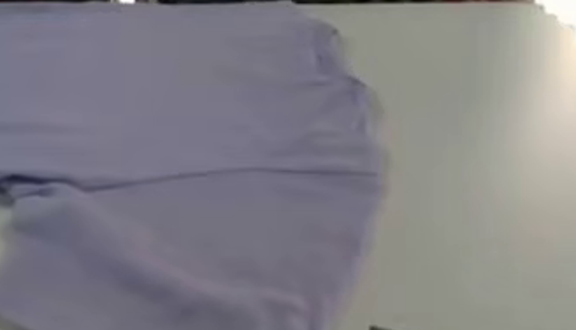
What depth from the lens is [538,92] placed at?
475 millimetres

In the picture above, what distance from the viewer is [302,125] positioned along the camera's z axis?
0.41 meters

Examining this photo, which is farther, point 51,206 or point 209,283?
point 51,206

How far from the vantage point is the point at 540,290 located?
281 millimetres

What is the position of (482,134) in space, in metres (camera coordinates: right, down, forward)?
(0.131, -0.020, 0.412)

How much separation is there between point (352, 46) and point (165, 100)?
0.19m

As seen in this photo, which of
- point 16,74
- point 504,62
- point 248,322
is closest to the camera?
point 248,322

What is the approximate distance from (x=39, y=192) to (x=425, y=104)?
0.923 ft

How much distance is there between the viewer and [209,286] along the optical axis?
260 millimetres

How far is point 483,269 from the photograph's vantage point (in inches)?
11.54

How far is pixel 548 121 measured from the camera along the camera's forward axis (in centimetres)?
43.1

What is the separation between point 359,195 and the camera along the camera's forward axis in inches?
13.43

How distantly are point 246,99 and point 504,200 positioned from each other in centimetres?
19.6

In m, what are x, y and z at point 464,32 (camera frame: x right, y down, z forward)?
(0.167, -0.125, 0.584)

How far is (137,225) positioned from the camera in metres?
0.30

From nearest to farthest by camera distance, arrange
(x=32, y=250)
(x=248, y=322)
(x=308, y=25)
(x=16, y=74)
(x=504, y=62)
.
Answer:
(x=248, y=322)
(x=32, y=250)
(x=16, y=74)
(x=504, y=62)
(x=308, y=25)

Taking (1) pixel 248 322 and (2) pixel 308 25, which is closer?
(1) pixel 248 322

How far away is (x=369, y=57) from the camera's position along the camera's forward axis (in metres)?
0.52

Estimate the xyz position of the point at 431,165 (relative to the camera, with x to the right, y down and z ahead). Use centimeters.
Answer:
(8.9, 0.1, 37.5)

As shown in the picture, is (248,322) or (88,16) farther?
(88,16)

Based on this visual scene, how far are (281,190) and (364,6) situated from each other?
364 mm

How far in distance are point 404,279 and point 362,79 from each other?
0.769 feet

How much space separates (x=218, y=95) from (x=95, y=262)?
0.665 feet
